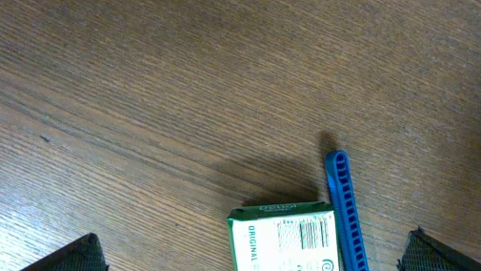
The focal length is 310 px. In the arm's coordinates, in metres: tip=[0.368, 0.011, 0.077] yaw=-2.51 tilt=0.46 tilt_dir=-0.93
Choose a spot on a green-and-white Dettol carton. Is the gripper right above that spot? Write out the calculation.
Green-and-white Dettol carton: pixel (284, 244)
Spot straight below the gripper: (255, 197)
Gap right in the picture ≈ 0.014 m
Gap up in the picture ≈ -0.019 m
Picture right, in the arm's axes = (cos(yaw), sin(yaw)) = (cos(-2.51), sin(-2.51)) = (-0.807, -0.590)
Picture up, in the arm's axes = (-sin(yaw), cos(yaw)) = (0.590, -0.807)
Move = gap right * picture right + gap up * picture up = 0.014 * (-0.807, -0.590) + (-0.019) * (0.590, -0.807) = (-0.023, 0.007) m
Target = tip + move = (0.368, 0.011) + (-0.023, 0.007) = (0.345, 0.018) m
Distance to move = sqrt((-0.023)^2 + 0.007^2) = 0.024 m
Lined up (within 0.02 m)? 0.024 >= 0.02, so no
